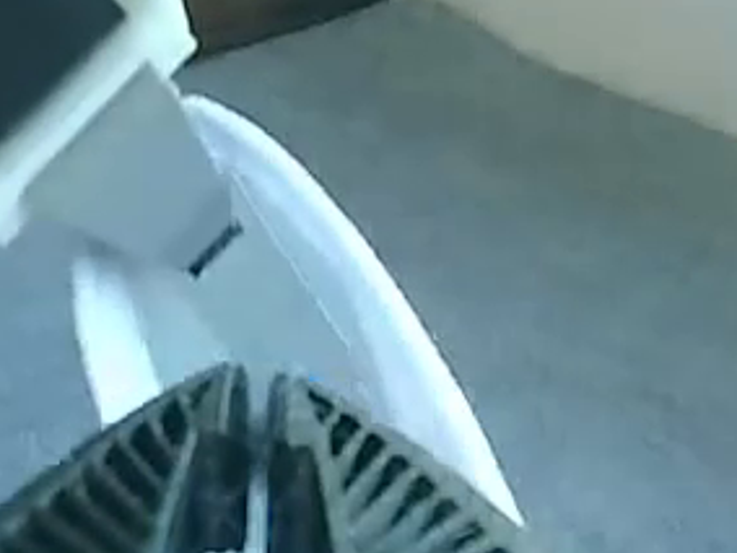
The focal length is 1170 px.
> I want the one farther from the camera, the point at (437, 333) or the point at (657, 549).
the point at (437, 333)
> What's the distance from my viewpoint to the point at (325, 45)?
0.744 meters
> Does the point at (494, 510) appear deeper in the image than the point at (349, 76)?
no
